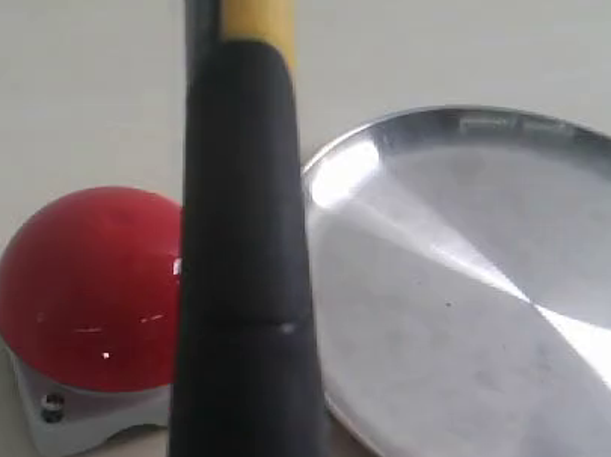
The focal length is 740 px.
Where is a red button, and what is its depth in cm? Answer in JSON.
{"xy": [91, 285], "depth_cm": 25.9}
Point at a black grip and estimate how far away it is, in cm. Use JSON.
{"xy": [249, 374], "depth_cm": 8.8}
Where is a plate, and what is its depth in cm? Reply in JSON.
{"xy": [527, 320], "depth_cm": 35.6}
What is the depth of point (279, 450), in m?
0.085
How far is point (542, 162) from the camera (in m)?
0.426
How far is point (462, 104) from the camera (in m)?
0.461
